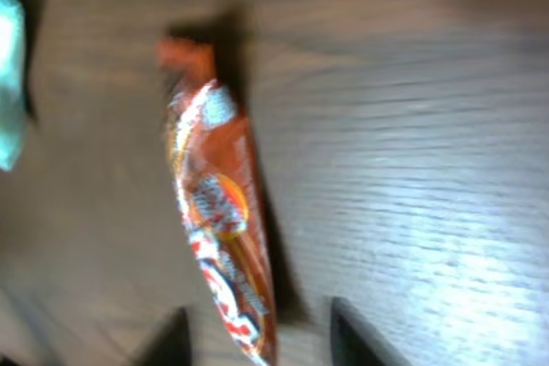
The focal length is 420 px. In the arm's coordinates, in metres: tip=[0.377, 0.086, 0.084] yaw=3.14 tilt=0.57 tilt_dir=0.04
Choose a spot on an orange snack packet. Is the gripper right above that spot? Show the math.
Orange snack packet: pixel (211, 153)
Where the gripper would land: (379, 181)
Offset right in the picture ~ -0.068 m
Offset up in the picture ~ 0.005 m
Picture right, in the arm's axes = (cos(yaw), sin(yaw)) = (cos(3.14), sin(3.14)) = (-1.000, 0.002)
Picture up, in the arm's axes = (-sin(yaw), cos(yaw)) = (-0.002, -1.000)
Move = offset right * picture right + offset up * picture up = -0.068 * (-1.000, 0.002) + 0.005 * (-0.002, -1.000) = (0.068, -0.005) m
New position = tip + move = (0.377, 0.086) + (0.068, -0.005) = (0.445, 0.081) m
Length of the move = sqrt(0.068**2 + (-0.005)**2) = 0.068 m
Lined up (within 0.02 m)? 0.068 >= 0.02, so no
